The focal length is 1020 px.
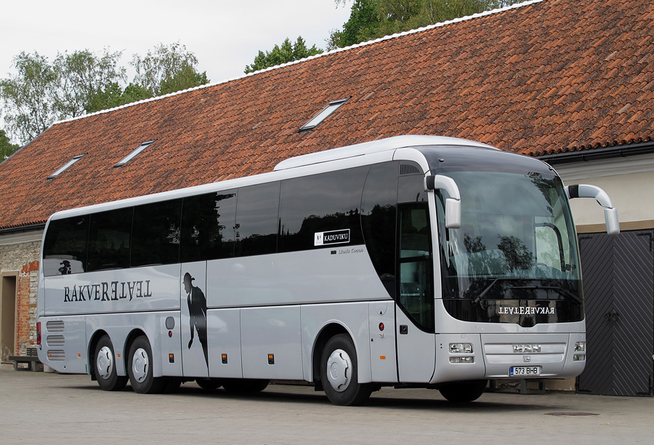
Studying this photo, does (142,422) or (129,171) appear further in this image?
(129,171)

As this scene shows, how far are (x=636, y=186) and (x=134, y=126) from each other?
19.6 metres

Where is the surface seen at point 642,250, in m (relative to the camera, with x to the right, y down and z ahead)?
(4.75, 0.42, 15.34)

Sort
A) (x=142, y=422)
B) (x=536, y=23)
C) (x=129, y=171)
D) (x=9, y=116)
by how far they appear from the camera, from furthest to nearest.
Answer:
(x=9, y=116)
(x=129, y=171)
(x=536, y=23)
(x=142, y=422)

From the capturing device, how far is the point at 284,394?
1738cm

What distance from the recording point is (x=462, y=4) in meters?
40.8

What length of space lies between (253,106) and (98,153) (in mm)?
6303

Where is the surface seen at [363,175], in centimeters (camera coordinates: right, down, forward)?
(48, -62, 1349)

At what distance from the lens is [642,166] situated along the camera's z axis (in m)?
15.5

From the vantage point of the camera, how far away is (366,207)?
13242 mm

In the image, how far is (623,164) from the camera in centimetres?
1572

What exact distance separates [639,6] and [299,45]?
37700mm

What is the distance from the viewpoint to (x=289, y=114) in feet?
81.7

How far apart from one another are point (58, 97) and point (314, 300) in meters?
48.4

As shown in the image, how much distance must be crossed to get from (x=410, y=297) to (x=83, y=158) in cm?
2076

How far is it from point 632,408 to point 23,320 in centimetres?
2002

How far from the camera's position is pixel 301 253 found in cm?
1421

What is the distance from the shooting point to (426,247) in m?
12.4

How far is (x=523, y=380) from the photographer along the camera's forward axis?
15.6m

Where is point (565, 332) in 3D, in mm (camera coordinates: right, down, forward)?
(2985, 1376, 12766)

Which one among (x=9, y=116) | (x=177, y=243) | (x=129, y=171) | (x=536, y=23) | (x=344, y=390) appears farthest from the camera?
(x=9, y=116)

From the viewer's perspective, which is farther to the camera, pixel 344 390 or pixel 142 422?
pixel 344 390
